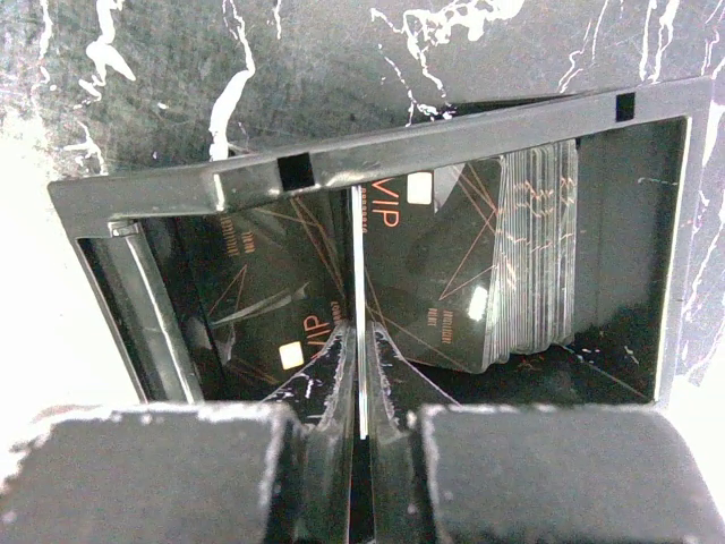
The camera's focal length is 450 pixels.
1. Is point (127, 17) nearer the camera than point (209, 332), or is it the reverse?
point (127, 17)
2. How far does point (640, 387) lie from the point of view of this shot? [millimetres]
171 mm
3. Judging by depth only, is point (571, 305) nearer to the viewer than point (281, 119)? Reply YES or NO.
NO
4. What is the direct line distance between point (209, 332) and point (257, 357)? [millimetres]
22 mm
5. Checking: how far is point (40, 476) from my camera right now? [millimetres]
31 mm
